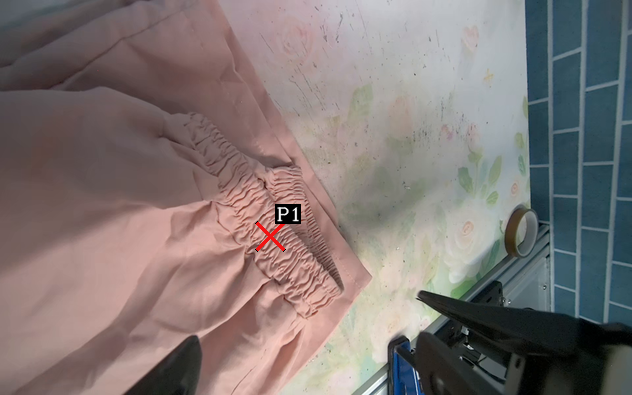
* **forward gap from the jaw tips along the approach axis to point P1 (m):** 0.098
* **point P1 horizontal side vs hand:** left
